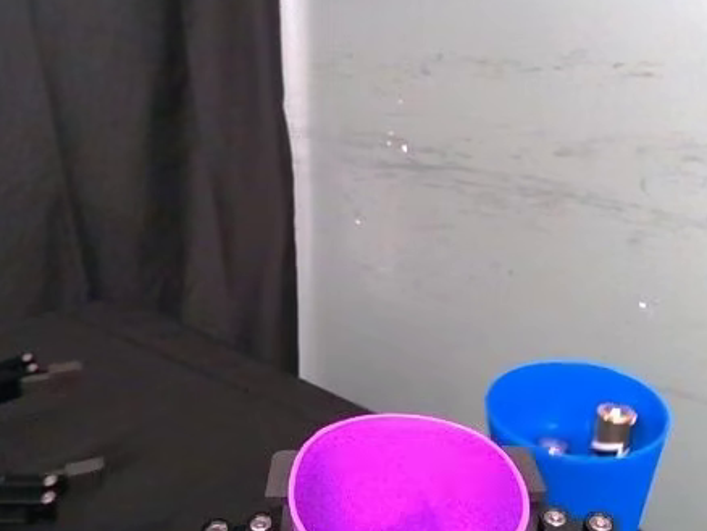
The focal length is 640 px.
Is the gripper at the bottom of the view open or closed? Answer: Partly open, around something
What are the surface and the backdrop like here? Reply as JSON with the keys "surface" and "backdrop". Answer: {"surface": "black, cloth-like", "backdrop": "dark curtain on the left, scuffed grey wall or panel on the right"}
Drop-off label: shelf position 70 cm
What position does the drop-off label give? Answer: The label gives shelf position 70 cm.
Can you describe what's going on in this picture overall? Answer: A bright magenta cup sits between the dark fingers of a gripper at the bottom of the view, with a blue cup holding a shiny metallic-topped object just beyond it. A black surface and dark curtain fill the left side, where parts of other black equipment poke in at the edge. On the right is a scuffed grey wall or panel.
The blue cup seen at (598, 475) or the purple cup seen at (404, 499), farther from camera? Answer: It's the blue cup.
